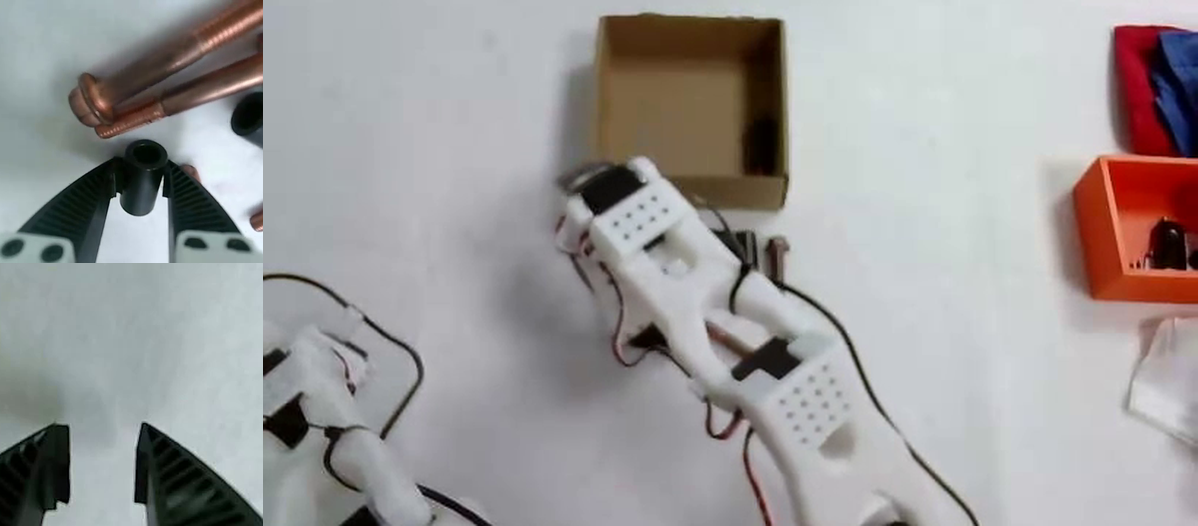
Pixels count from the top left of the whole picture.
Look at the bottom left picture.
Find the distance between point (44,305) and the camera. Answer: about 0.126 m
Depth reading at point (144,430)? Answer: about 0.122 m
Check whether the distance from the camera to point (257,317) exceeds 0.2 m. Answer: no
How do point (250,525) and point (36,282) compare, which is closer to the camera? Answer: point (250,525)
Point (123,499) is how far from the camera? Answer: about 0.136 m
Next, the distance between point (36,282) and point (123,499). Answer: about 0.059 m
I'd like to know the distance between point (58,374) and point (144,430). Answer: about 0.026 m
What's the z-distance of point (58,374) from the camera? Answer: about 0.129 m
